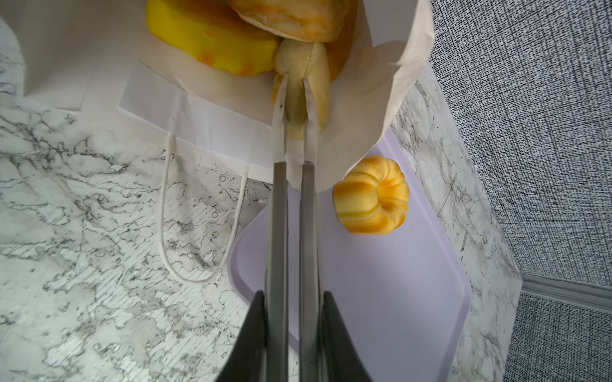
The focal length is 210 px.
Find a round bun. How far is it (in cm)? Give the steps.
Pixel: (373, 193)
Edge pixels: (345, 226), (401, 172)
Apparent span = √((401 − 345)² + (226 − 172)²) = 78 px
Real span ≈ 8.7 cm
Distance from the camera = focal length × real span ÷ apparent span = 210 × 8.7 ÷ 78 = 23.4 cm
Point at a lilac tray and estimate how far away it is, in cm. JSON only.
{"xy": [396, 280], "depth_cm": 29.7}
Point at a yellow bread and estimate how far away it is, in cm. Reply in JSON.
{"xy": [200, 27], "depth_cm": 14.7}
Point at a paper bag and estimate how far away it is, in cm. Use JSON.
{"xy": [100, 69], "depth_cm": 15.5}
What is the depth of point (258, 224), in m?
0.195
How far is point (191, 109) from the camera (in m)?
0.183
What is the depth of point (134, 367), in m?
0.152
